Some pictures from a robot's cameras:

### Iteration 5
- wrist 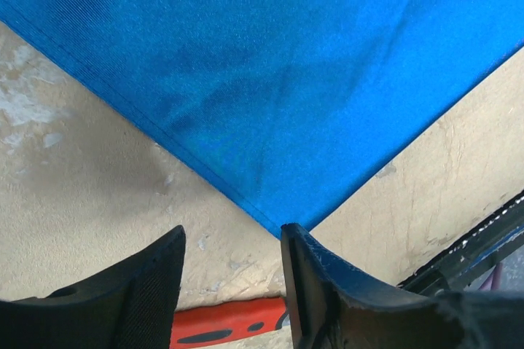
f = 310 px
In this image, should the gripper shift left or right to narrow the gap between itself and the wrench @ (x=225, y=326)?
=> Left

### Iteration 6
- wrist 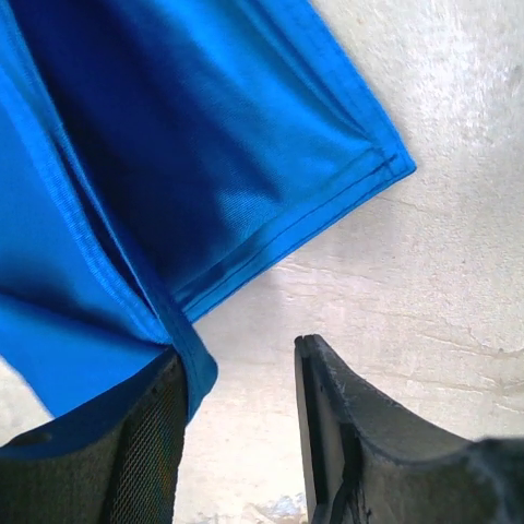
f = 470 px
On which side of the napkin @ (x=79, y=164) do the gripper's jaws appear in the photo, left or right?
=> Right
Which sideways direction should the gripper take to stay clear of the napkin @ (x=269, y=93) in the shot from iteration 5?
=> Left
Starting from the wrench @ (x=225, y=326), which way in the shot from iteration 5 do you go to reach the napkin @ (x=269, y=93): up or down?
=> Up
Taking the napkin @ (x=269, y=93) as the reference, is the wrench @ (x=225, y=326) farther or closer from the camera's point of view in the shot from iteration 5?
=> Farther
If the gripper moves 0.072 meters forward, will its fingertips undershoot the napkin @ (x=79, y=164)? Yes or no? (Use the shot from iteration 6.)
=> No
